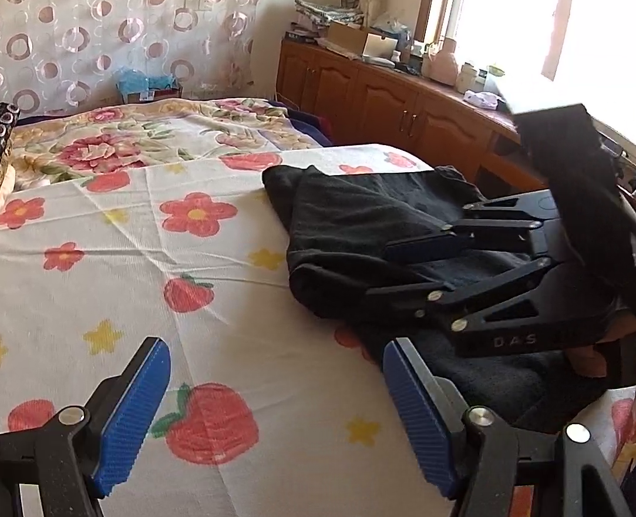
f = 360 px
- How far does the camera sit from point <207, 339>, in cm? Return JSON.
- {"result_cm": 19.9}
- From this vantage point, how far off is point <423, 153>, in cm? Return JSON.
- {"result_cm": 142.8}
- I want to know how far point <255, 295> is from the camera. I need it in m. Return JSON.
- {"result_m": 0.237}
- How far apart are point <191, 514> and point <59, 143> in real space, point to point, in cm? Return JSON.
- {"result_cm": 115.2}
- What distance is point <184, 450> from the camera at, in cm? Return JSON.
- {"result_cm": 14.6}
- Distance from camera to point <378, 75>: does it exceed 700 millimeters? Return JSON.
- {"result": true}
